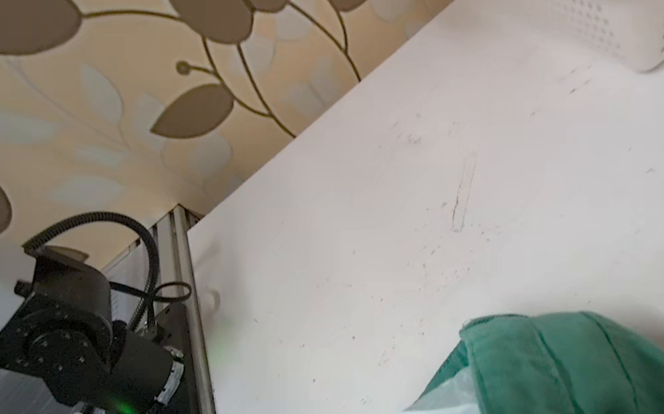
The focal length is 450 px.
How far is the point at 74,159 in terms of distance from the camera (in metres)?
0.70

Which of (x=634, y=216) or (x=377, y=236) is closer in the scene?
(x=634, y=216)

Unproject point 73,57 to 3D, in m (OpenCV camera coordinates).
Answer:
(-0.293, -0.164, 0.650)

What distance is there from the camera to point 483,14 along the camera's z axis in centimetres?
56.9

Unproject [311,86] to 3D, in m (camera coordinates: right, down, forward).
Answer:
(-0.021, -0.174, 0.741)

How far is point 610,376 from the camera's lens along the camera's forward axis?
0.514 feet

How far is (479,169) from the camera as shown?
15.66 inches

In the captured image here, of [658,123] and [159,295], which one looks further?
[159,295]

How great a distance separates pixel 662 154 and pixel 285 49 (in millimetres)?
547

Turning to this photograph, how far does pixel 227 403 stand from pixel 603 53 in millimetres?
455

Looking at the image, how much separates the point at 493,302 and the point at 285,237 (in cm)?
27.0

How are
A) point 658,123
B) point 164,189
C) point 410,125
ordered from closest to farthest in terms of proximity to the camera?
1. point 658,123
2. point 410,125
3. point 164,189

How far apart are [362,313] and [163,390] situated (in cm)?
20.4

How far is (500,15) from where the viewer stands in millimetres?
541

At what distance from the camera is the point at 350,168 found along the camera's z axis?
52.7cm

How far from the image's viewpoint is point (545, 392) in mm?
155

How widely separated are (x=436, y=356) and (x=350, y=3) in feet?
1.81

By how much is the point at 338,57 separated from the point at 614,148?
49.3cm

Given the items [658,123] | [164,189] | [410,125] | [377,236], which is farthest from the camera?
[164,189]

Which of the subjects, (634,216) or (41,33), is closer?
(634,216)

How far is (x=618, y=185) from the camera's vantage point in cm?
29.6

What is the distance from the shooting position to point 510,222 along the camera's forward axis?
33.9cm

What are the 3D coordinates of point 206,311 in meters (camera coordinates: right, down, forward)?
(-0.126, 0.107, 0.529)
